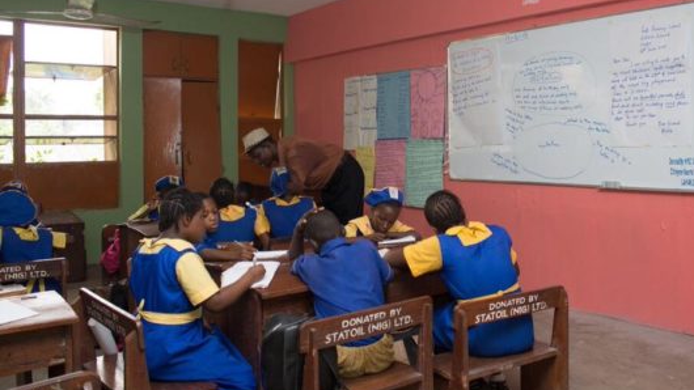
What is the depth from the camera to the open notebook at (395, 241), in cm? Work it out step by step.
Edges: (378, 245), (417, 237)
Real size across the line of sight: about 20.0 cm
Size in the image = sqrt((417 - 378)^2 + (245 - 237)^2) = 40 px
Focal length: about 640 px
Depth = focal length * real size / size in the image = 640 * 20.0 / 40 = 320.0 cm
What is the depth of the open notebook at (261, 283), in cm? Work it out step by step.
Edges: (220, 275), (275, 275)
Real size across the line of sight: about 21.6 cm
Size in the image = 275 - 220 = 55 px
Depth = focal length * real size / size in the image = 640 * 21.6 / 55 = 251.3 cm
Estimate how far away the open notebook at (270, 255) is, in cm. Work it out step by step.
Edges: (253, 256), (288, 254)
Real size across the line of sight: about 16.4 cm
Size in the image = sqrt((288 - 253)^2 + (256 - 254)^2) = 35 px
Depth = focal length * real size / size in the image = 640 * 16.4 / 35 = 299.9 cm
